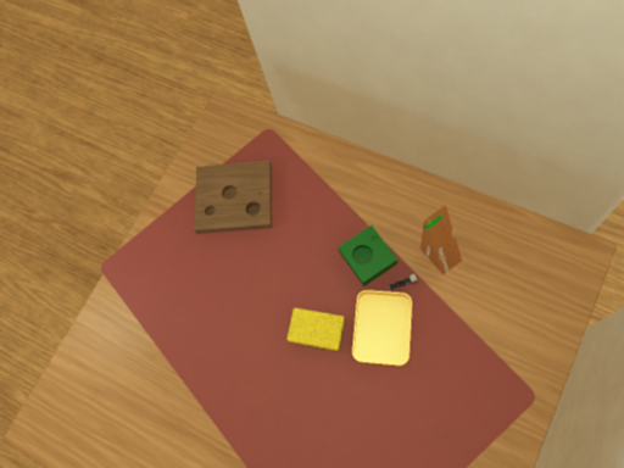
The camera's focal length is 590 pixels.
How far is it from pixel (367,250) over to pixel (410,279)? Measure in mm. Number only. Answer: 90
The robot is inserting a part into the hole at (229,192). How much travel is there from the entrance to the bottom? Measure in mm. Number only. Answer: 13
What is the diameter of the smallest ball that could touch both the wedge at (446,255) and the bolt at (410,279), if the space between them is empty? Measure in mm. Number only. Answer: 38
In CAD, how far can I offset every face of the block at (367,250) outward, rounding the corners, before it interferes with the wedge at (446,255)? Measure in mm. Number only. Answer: 48
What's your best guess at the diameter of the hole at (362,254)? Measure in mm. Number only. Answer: 36
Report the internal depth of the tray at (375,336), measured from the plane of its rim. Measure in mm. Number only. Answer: 17
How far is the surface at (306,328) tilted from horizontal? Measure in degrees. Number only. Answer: 0
